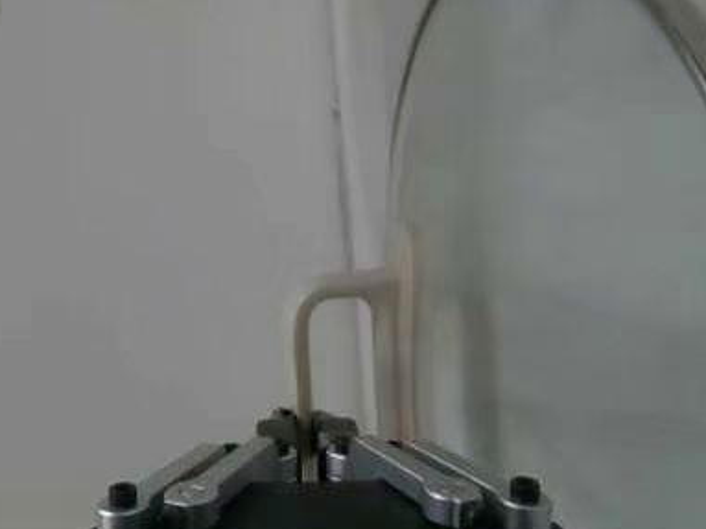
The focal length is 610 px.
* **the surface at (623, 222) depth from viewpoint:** 6 inches
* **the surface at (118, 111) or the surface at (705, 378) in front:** The surface at (705, 378)
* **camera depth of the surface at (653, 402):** 6 inches
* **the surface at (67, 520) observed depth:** 22 inches
